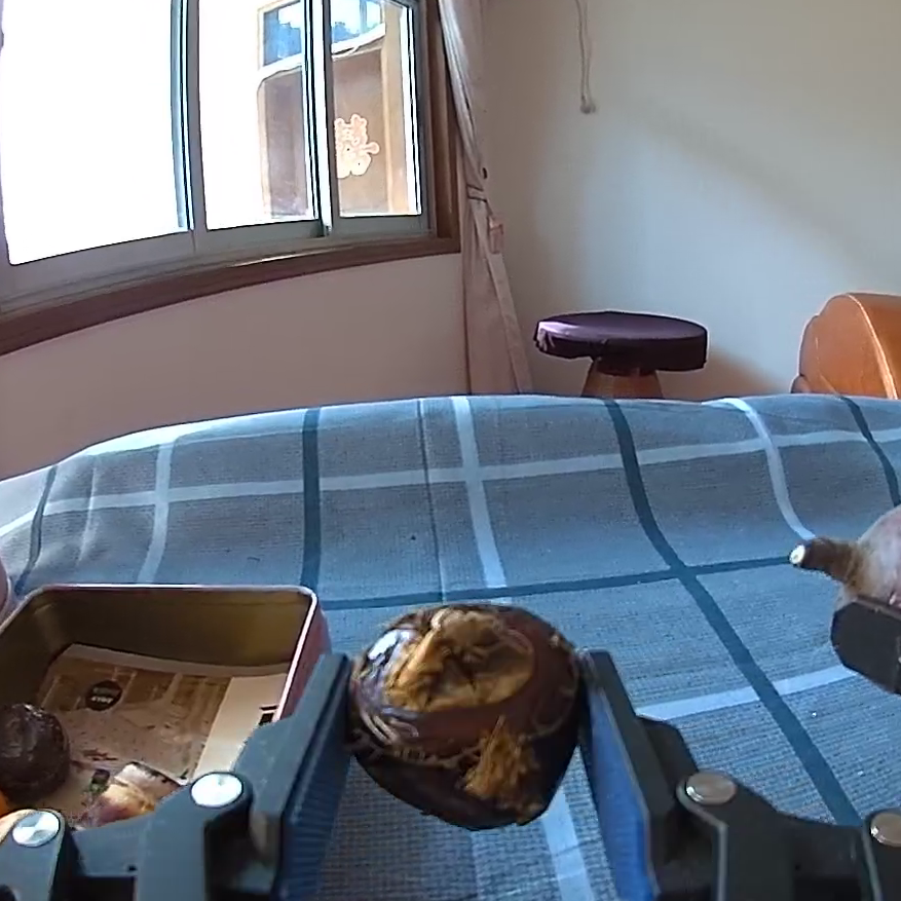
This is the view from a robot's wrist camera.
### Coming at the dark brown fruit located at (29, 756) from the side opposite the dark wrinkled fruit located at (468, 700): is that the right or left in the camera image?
left

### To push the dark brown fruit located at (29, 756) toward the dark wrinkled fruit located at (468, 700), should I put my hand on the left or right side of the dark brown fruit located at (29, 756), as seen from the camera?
left

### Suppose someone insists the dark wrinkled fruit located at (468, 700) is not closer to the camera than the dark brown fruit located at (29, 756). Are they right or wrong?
wrong

